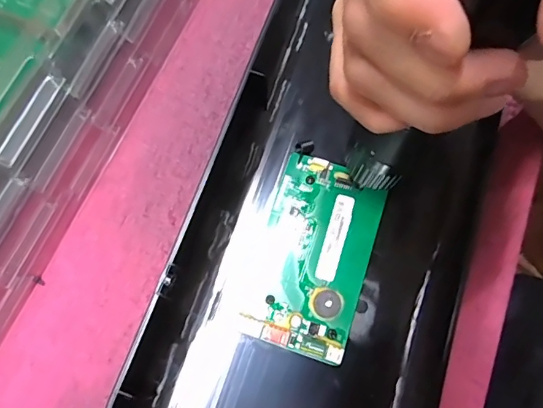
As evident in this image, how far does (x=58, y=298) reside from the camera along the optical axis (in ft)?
0.881

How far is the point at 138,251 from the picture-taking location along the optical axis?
10.89 inches

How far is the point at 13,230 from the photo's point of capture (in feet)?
0.838

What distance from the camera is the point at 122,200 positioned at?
0.941ft

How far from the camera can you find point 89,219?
28.3 cm

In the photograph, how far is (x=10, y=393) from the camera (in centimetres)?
25.4

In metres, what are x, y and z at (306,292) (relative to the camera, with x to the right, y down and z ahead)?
(0.019, 0.047, 0.262)

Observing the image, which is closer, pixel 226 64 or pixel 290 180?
pixel 290 180

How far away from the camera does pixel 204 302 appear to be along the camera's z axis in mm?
266

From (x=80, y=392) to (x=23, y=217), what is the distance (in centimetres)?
9.6

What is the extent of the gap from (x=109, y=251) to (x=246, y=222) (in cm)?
7.9

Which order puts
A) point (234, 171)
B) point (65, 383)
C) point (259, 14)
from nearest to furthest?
1. point (65, 383)
2. point (234, 171)
3. point (259, 14)

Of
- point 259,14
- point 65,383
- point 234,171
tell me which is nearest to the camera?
point 65,383

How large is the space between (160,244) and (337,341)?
111mm

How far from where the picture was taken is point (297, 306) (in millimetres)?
259

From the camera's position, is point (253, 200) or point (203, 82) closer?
point (253, 200)

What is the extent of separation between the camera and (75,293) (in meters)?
0.270

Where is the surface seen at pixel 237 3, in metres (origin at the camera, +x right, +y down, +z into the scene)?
(-0.023, -0.135, 0.330)

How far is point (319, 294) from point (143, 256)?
10.1cm

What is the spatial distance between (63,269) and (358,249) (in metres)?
0.165

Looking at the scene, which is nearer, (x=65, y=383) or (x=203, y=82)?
(x=65, y=383)

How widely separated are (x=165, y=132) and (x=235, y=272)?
10.0cm

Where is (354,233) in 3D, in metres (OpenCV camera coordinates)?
(0.047, 0.017, 0.274)
